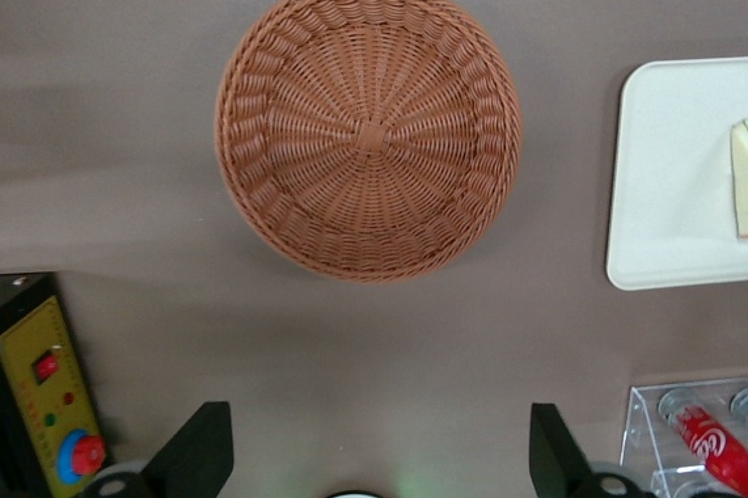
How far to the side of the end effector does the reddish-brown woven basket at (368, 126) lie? 0.041 m left
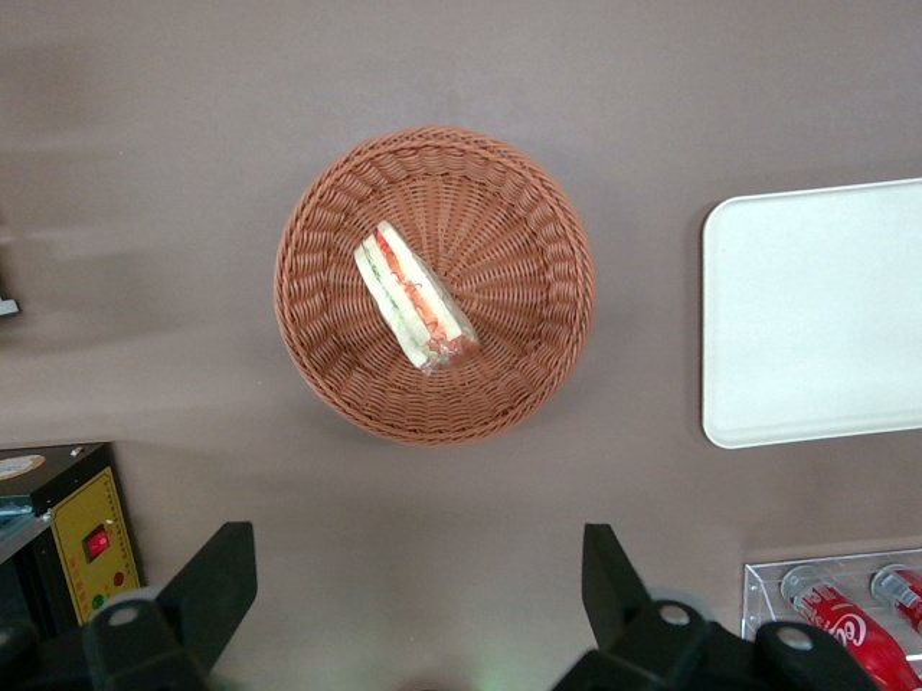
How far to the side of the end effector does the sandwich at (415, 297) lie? 0.027 m left
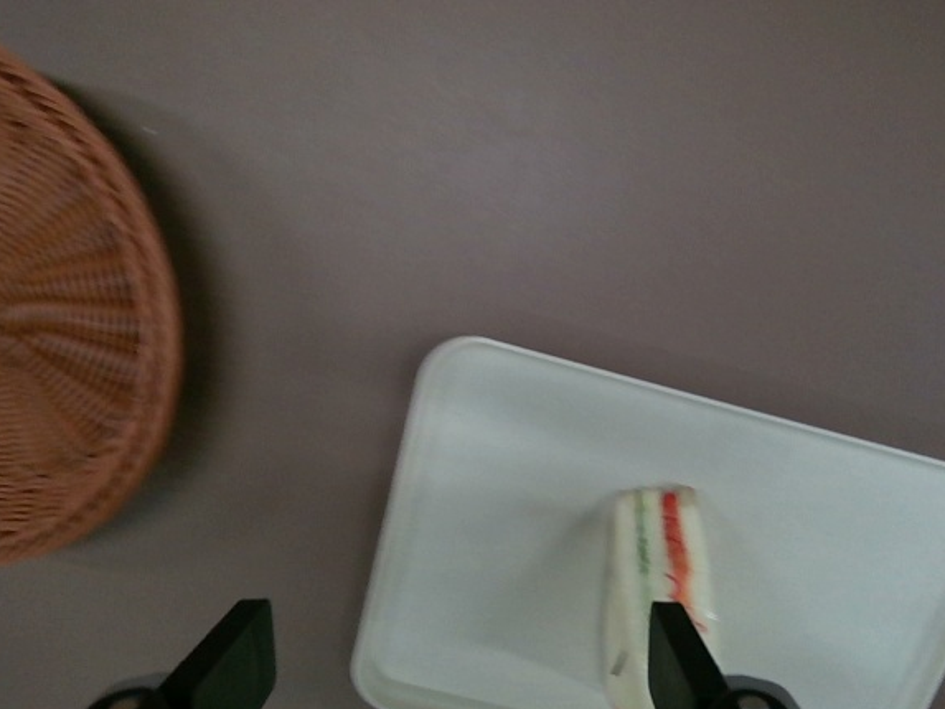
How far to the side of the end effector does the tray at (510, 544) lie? 0.011 m right
